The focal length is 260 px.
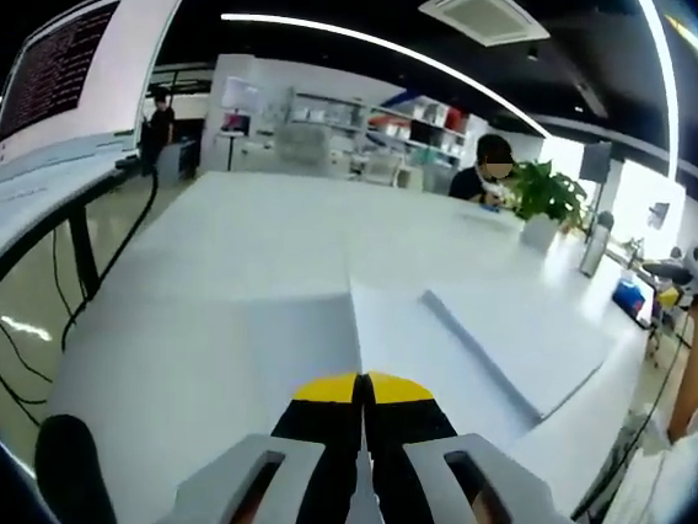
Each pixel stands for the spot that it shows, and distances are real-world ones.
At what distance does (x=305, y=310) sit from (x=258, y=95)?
319.0 cm

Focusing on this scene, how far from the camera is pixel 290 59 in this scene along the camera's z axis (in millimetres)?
3806

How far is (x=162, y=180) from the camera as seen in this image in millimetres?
3107

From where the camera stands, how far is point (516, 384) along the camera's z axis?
194mm

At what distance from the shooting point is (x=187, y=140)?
11.862 feet

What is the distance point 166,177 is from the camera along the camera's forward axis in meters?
3.135

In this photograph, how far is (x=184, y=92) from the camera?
12.025 feet

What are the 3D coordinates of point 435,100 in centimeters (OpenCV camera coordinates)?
(194.5, -372.3, 489.7)

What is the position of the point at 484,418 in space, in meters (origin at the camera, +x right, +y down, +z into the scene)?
(0.113, 0.133, 0.168)

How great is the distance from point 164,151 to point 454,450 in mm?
4444

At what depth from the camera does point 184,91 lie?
3.653 metres

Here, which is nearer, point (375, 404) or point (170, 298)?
point (375, 404)

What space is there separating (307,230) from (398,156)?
2.841 metres

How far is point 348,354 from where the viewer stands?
0.224 m

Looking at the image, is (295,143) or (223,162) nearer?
(295,143)

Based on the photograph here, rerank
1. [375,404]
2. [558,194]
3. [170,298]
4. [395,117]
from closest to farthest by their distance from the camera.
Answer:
[375,404] < [170,298] < [558,194] < [395,117]

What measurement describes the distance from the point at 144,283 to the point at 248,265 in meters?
0.148

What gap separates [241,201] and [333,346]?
50.9 centimetres

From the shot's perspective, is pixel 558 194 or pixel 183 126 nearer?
pixel 558 194

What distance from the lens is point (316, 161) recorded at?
1616 mm

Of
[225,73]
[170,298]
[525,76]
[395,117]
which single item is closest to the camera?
[170,298]

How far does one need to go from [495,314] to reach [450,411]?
196mm

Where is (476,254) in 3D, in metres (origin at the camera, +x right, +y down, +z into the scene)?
(0.292, -0.019, 0.547)
